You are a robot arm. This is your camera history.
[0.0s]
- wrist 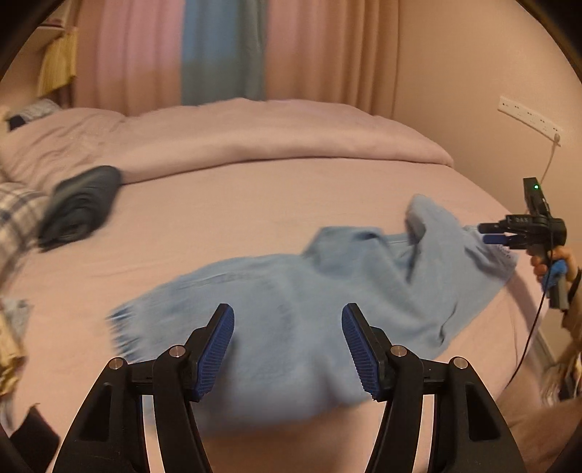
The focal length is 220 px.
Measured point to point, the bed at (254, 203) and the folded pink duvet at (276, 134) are 25.2 cm apart.
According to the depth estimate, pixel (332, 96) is 114.4 cm from the camera.
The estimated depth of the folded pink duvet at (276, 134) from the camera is 52.9 cm.
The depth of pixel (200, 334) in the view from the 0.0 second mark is 8.4 cm.
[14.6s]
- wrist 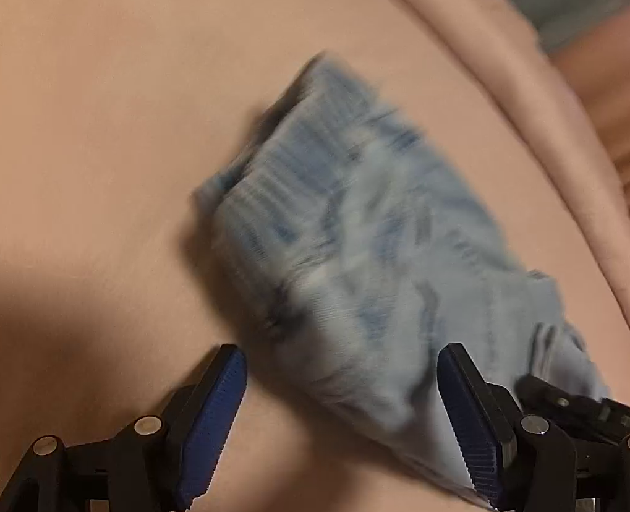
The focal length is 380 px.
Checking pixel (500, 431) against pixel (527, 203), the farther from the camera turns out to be pixel (527, 203).
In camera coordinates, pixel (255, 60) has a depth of 16.8 cm.
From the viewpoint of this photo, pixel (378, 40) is 27.7 cm away.
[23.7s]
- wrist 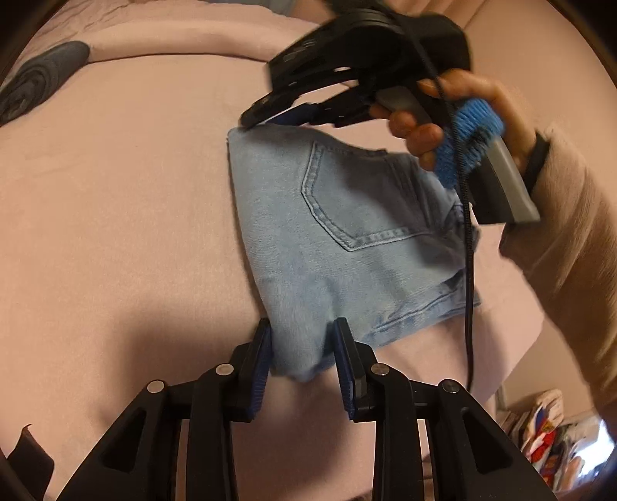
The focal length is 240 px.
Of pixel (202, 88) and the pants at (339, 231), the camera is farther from pixel (202, 88).
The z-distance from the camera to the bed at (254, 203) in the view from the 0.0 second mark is 39.4 cm.
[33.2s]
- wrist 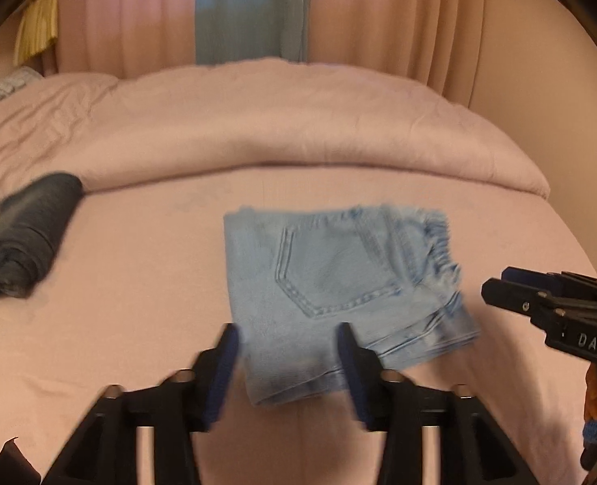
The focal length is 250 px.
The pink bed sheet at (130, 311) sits 17.2 cm from the camera.
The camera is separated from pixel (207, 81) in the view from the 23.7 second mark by 22.9 cm.
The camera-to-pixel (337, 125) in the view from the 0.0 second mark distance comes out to 62.1 cm.
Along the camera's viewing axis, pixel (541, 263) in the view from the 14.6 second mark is 32.7 cm out.
